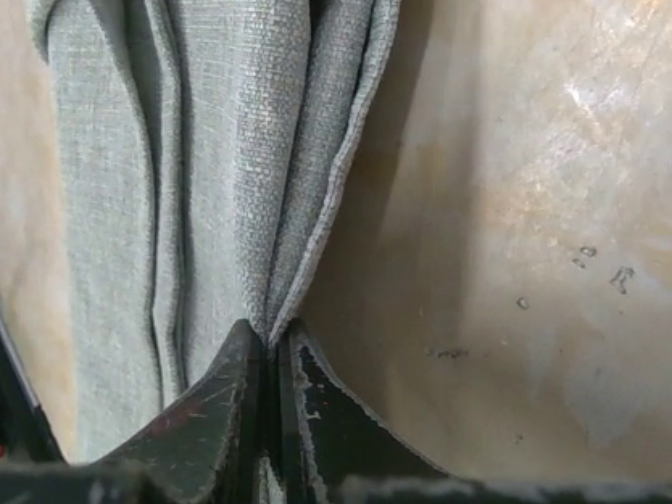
What is the depth value of the spot at (253, 97) (inches)?
Answer: 5.2
distance the spot at (213, 152) and the spot at (498, 396)
Report lengths in inches.
Answer: 3.6
Quick one: depth of the spot at (290, 435) (inches)?
Answer: 3.6
Estimate how far from the lens the spot at (213, 152) is. Report lengths in inches.
Answer: 6.8
